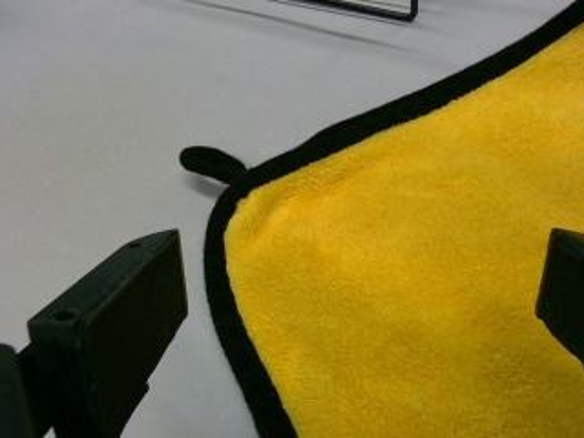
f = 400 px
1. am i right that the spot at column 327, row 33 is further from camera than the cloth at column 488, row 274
yep
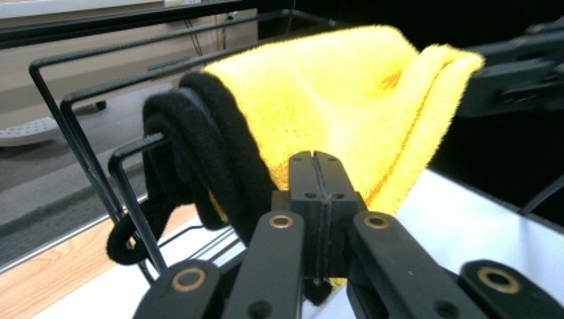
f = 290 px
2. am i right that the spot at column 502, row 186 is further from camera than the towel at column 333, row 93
yep
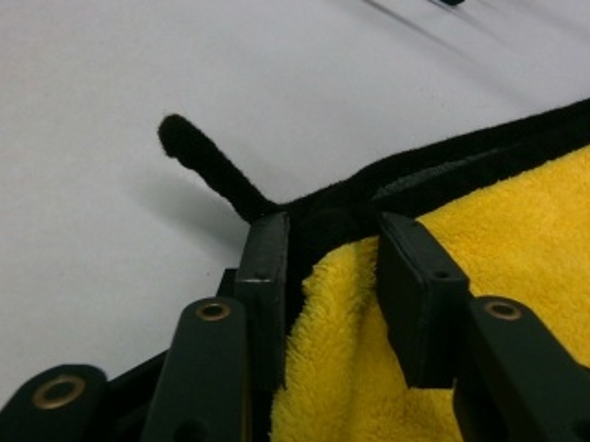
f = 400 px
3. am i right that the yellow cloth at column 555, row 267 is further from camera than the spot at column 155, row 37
nope
